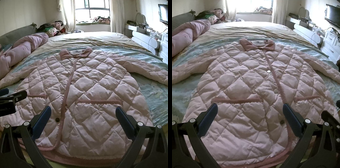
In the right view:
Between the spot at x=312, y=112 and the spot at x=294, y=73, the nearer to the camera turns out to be the spot at x=312, y=112.
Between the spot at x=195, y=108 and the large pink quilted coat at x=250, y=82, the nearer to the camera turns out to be the spot at x=195, y=108.
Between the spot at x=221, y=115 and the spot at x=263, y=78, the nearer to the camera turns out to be the spot at x=221, y=115.
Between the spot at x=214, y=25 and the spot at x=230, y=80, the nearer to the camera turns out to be the spot at x=230, y=80.
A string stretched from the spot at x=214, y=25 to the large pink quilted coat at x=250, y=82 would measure one hundred sixty-nine centimetres.
